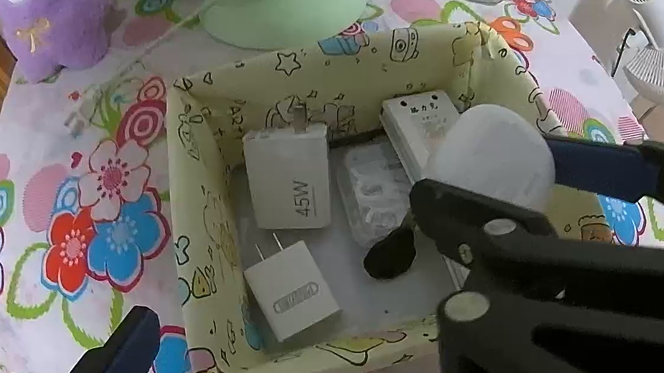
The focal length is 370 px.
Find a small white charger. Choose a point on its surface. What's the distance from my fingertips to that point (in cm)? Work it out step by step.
Where the fingertips would meet: pixel (296, 304), depth ≈ 13.1 cm
Small white charger: pixel (294, 294), depth ≈ 19.5 cm
Forward = object depth - fingertip depth = 19.5 - 13.1 = 6.4 cm
Right of the fingertips ≈ -0.1 cm
Down from the fingertips ≈ 1.2 cm
Straight-line distance = √(forward² + right² + down²) = √(6.4² + (-0.1)² + 1.2²) = 6.5 cm
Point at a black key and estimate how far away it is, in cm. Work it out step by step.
Pixel: (388, 258)
Opposite edges: (370, 275), (414, 237)
Size in pixels = √((414 - 370)² + (275 - 237)²) = 58 px
True size ≈ 3.5 cm
Distance = focal length · true size / size in pixels = 370 · 3.5 / 58 = 22.3 cm
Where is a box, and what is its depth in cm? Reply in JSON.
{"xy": [205, 223], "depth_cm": 16.1}
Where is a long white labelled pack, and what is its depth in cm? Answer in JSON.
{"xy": [418, 128], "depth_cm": 20.0}
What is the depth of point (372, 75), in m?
0.198
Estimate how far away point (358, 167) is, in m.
0.232
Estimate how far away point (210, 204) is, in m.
0.177
